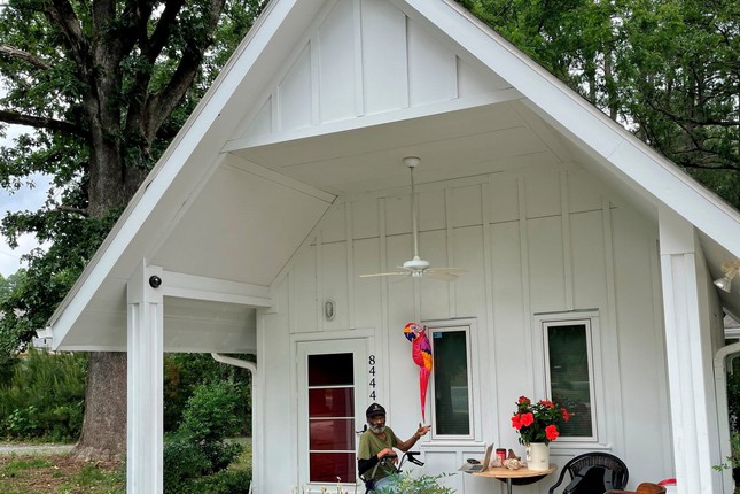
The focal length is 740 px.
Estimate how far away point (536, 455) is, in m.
6.590
